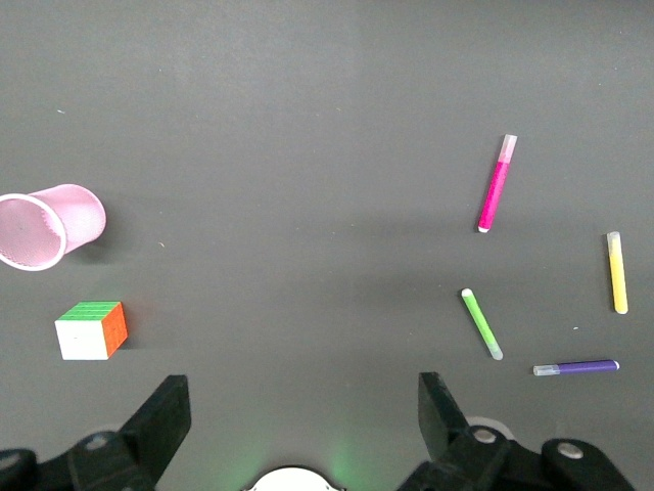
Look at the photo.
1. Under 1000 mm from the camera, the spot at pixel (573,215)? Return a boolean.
true
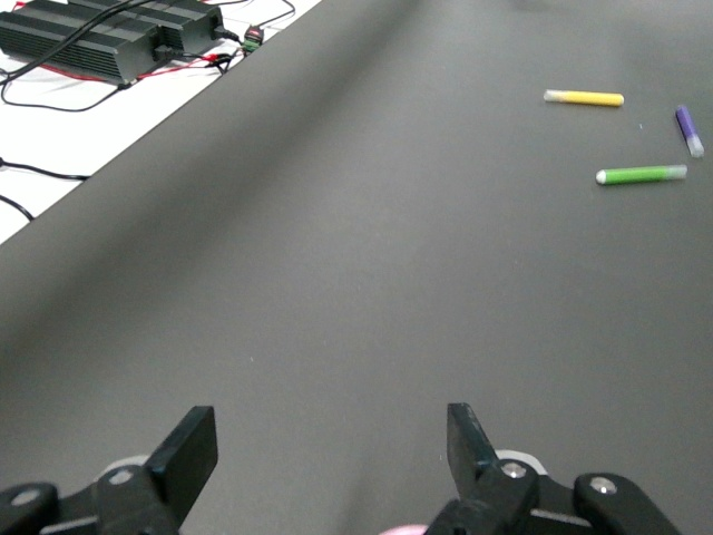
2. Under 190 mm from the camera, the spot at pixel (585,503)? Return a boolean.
true
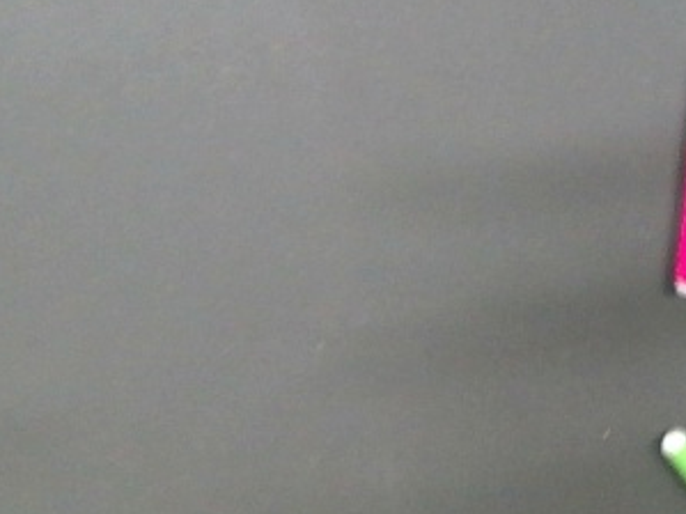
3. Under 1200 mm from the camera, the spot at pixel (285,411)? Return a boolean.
true
